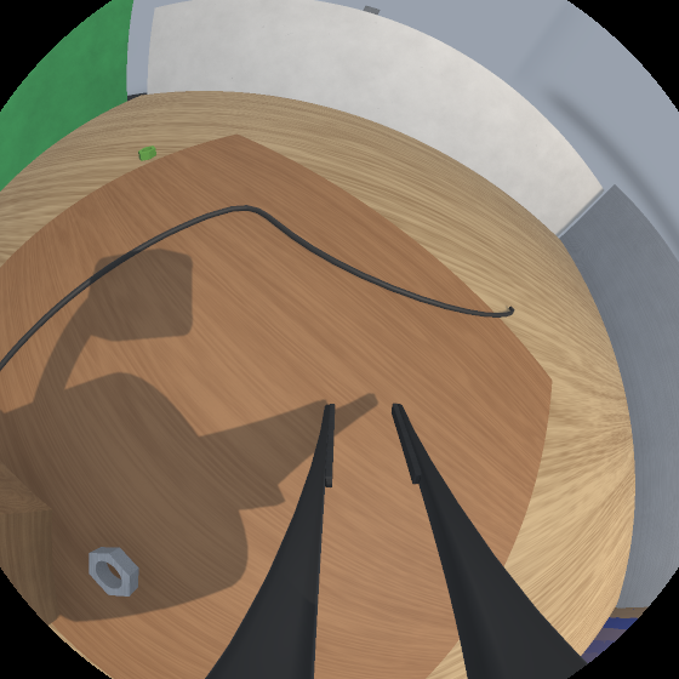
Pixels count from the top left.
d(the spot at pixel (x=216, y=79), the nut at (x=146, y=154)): 16.0 in.
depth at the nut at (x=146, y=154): 5.4 in.
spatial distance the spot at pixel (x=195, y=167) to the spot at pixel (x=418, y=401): 9.2 in.
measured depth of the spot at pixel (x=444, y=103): 12.7 in.
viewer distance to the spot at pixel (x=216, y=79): 11.0 in.
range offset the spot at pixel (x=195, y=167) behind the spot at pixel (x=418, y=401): 1.2 in.
